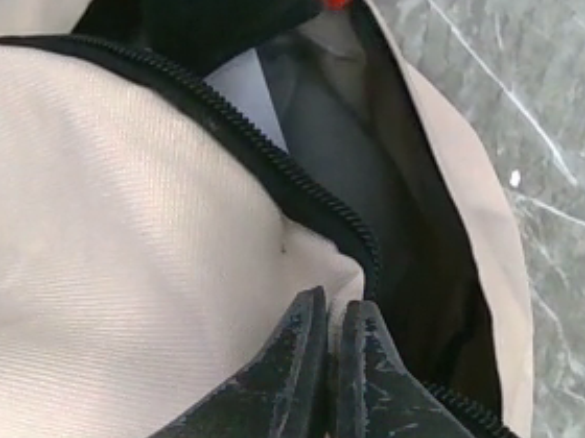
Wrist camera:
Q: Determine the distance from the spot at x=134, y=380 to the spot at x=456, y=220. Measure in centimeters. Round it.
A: 20 centimetres
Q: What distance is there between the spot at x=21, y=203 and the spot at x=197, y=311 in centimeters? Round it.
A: 5 centimetres
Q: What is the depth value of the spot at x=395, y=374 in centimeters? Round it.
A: 10 centimetres
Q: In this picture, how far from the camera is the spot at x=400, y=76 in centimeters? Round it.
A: 35 centimetres
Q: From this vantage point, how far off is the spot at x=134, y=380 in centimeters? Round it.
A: 17 centimetres
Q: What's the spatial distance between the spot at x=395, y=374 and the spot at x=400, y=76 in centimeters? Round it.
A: 26 centimetres
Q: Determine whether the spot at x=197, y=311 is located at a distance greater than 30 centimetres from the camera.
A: no
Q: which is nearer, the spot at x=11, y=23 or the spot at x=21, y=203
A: the spot at x=21, y=203
